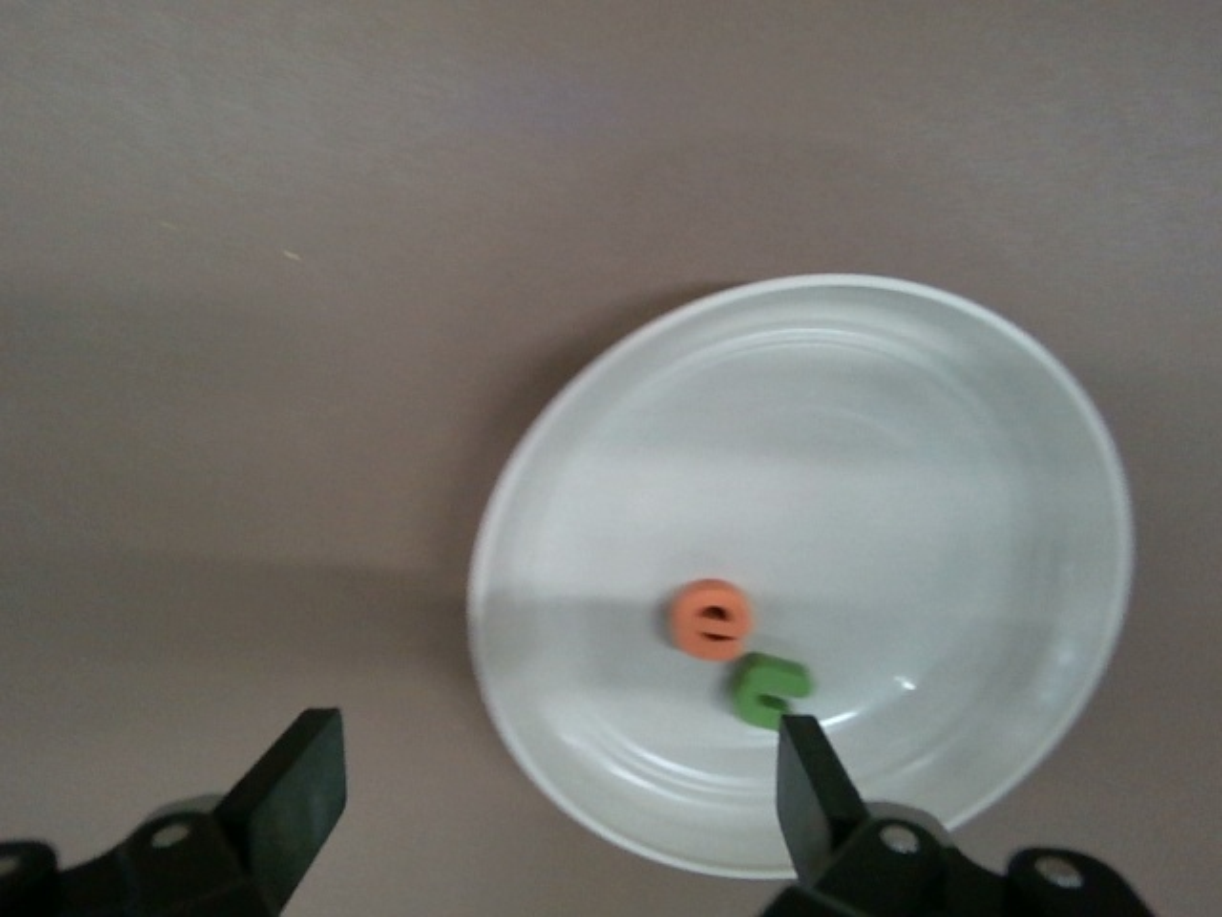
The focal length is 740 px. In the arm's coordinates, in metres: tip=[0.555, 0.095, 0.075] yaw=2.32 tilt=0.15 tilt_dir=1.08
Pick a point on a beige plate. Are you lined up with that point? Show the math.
Beige plate: at (860, 442)
Where the gripper would land: (567, 594)
Error right in the image ≈ 0.092 m
Error up in the image ≈ 0.046 m
Image right, in the arm's axes = (cos(yaw), sin(yaw)) = (cos(2.32), sin(2.32)) = (-0.681, 0.732)
Image up, in the arm's axes = (-sin(yaw), cos(yaw)) = (-0.732, -0.681)
Move = error right · image right + error up · image up = 0.092 · (-0.681, 0.732) + 0.046 · (-0.732, -0.681) = (-0.096, 0.036) m
New position = tip + move = (0.555, 0.095) + (-0.096, 0.036) = (0.459, 0.131) m
Distance to move = √((-0.096)² + 0.036²) = 0.103 m
Lined up (within 0.02 m)? 0.103 ≥ 0.02, so no
